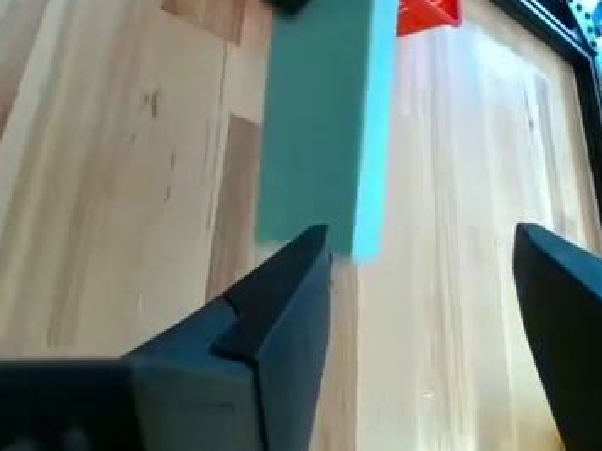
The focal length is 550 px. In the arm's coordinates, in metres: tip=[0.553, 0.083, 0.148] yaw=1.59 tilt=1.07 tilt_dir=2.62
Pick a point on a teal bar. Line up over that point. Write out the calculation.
Teal bar: at (335, 44)
Going straight down, the gripper lands at: (360, 270)
Gap right in the picture ≈ -0.017 m
Gap up in the picture ≈ 0.048 m
Picture right, in the arm's axes = (cos(yaw), sin(yaw)) = (cos(1.59), sin(1.59)) = (-0.019, 1.000)
Picture up, in the arm's axes = (-sin(yaw), cos(yaw)) = (-1.000, -0.019)
Move = gap right · picture right + gap up · picture up = -0.017 · (-0.019, 1.000) + 0.048 · (-1.000, -0.019) = (-0.048, -0.018) m
Target = tip + move = (0.553, 0.083) + (-0.048, -0.018) = (0.505, 0.065) m
Length of the move = √((-0.048)² + (-0.018)²) = 0.051 m
Lined up already (within 0.02 m)? 0.051 ≥ 0.02, so no
